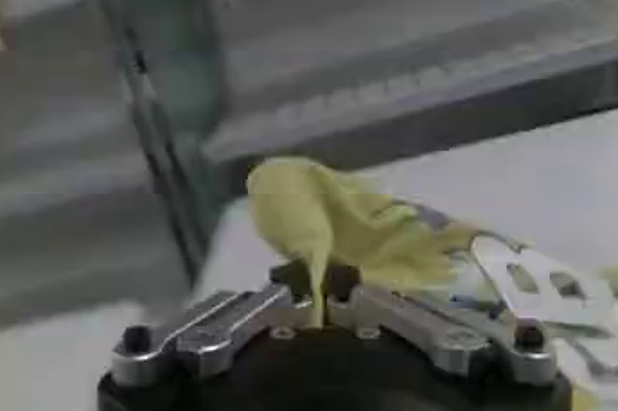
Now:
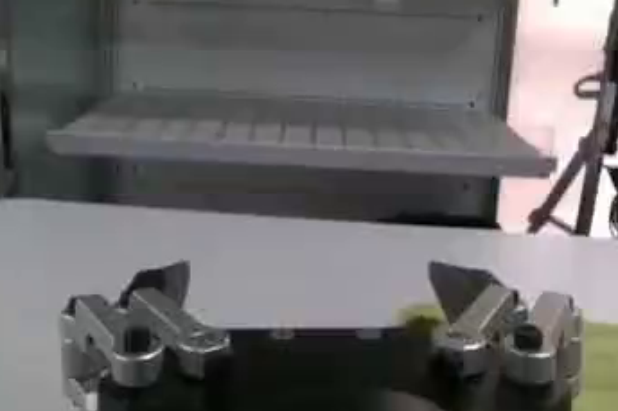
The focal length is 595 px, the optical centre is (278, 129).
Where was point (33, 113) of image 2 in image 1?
[184, 133]
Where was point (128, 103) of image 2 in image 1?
[257, 98]
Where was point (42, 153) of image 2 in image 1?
[202, 167]
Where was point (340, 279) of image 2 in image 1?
[606, 165]
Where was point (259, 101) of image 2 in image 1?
[374, 59]
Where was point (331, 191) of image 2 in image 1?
[469, 123]
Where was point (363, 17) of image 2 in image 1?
out of view
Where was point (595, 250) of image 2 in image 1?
out of view
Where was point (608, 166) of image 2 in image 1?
out of view
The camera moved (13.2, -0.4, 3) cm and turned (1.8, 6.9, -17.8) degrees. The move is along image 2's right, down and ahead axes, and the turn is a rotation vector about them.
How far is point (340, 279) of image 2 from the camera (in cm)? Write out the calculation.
Match in image 1: (606, 165)
Lens distortion: small
Without the rotation = (606, 165) rotated by (-1.8, -6.9, 17.8) degrees = (493, 264)
Shift in x = 493 - 340 = 153 px
Pixels from centre = 493 - 278 = 215 px
Depth = (focal length * move right - pixels from centre * move ahead) / shift = (595 * 13.2 - 215 * 3) / 153 = (7854 - 645) / 153 = 7209 / 153 = 47.1 cm
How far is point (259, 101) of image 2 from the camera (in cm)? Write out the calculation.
Match in image 1: (374, 59)
Lens distortion: small
Without the rotation = (374, 59) rotated by (-1.8, -6.9, 17.8) degrees = (316, 100)
Shift in x = 316 - 259 = 57 px
Pixels from centre = 316 - 278 = 38 px
Depth = (focal length * move right - pixels from centre * move ahead) / shift = (595 * 13.2 - 38 * 3) / 57 = (7854 - 114) / 57 = 7740 / 57 = 135.8 cm
